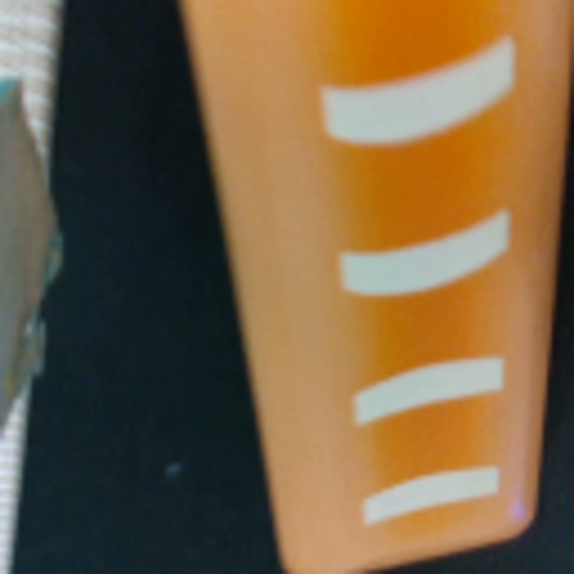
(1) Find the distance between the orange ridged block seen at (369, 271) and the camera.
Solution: 0.069 m.
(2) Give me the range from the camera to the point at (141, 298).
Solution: 0.099 m.
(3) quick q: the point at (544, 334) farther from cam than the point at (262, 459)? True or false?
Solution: False.
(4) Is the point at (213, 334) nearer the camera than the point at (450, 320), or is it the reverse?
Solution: The point at (450, 320).
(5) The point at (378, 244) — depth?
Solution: 0.067 m.
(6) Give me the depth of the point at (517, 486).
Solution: 0.087 m.
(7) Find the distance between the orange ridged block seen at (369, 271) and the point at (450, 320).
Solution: 0.013 m.
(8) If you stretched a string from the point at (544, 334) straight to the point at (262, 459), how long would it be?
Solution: 0.058 m.
